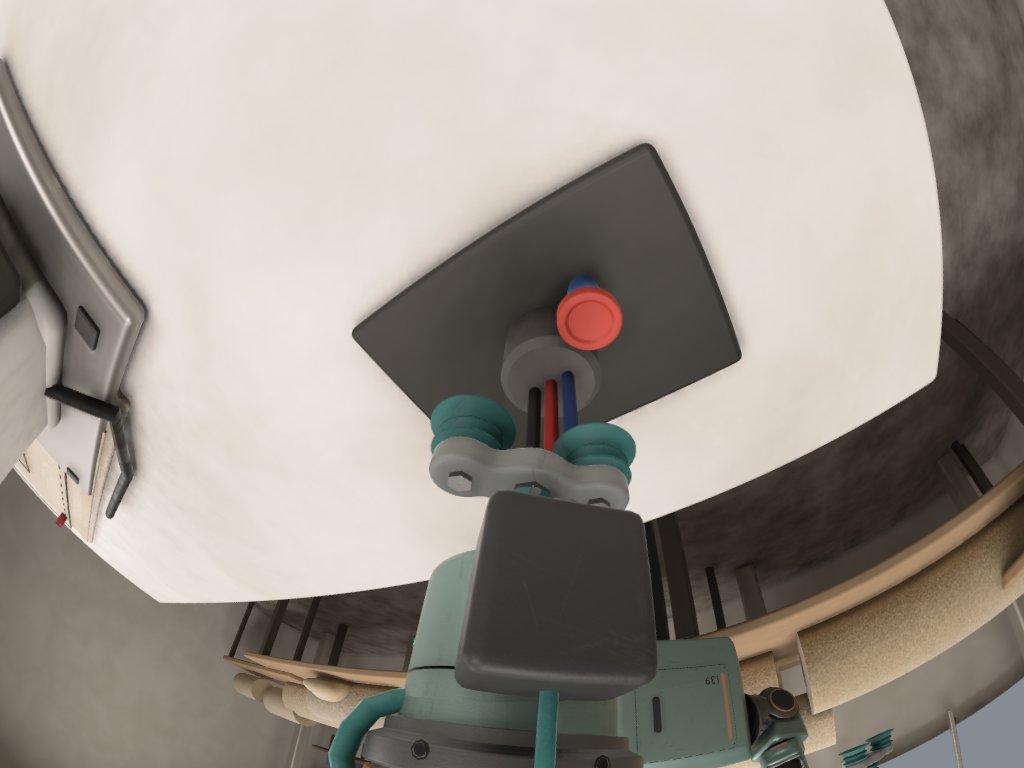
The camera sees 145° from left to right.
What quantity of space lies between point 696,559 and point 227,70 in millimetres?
2526

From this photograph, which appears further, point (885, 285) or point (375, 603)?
point (375, 603)

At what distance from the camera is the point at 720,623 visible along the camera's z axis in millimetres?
1743

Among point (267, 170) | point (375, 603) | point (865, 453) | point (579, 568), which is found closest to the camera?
point (579, 568)

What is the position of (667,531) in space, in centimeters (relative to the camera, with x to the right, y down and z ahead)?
(56.8, 53.8, 133.8)

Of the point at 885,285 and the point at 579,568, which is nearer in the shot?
the point at 579,568

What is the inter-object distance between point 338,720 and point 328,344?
8.024 feet

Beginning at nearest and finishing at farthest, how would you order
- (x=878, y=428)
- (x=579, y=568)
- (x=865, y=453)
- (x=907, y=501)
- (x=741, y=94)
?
1. (x=579, y=568)
2. (x=741, y=94)
3. (x=878, y=428)
4. (x=865, y=453)
5. (x=907, y=501)

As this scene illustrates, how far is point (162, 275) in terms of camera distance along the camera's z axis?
0.307 m

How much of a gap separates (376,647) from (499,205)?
15.603 ft

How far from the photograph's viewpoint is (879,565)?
74.1 centimetres

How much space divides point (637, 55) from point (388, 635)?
4206 millimetres

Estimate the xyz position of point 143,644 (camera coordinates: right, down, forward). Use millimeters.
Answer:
(-3569, 2523, 2147)

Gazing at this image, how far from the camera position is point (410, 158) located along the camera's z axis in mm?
249

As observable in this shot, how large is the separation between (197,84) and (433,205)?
9.82 inches

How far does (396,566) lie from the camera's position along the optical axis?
601mm

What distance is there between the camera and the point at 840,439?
139.3 centimetres

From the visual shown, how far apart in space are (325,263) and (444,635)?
0.306 metres

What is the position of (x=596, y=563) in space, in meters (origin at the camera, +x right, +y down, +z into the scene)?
(0.015, 0.031, 0.065)

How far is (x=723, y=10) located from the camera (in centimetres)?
16.1

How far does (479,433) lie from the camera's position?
134 millimetres

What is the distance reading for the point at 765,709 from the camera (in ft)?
1.579

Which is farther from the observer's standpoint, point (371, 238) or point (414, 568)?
point (414, 568)
